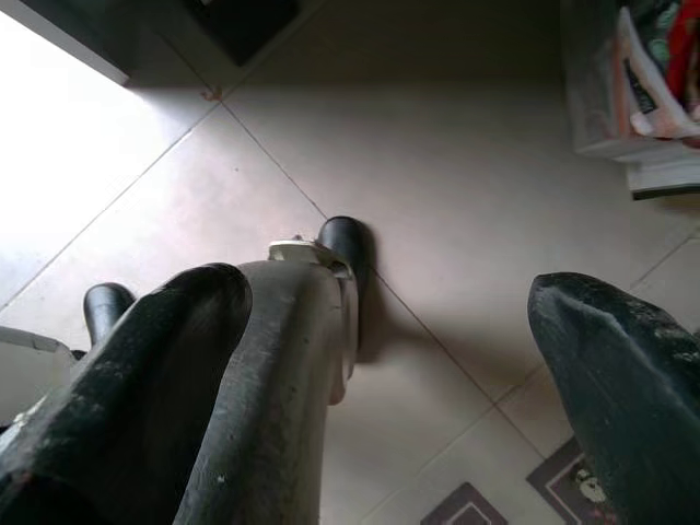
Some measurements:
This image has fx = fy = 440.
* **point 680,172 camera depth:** 53 cm.
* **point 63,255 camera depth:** 61 cm.
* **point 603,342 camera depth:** 7 cm.
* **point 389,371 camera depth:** 63 cm.
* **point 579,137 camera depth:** 58 cm.
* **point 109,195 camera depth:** 61 cm.
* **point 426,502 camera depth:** 65 cm.
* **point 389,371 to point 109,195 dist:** 46 cm.
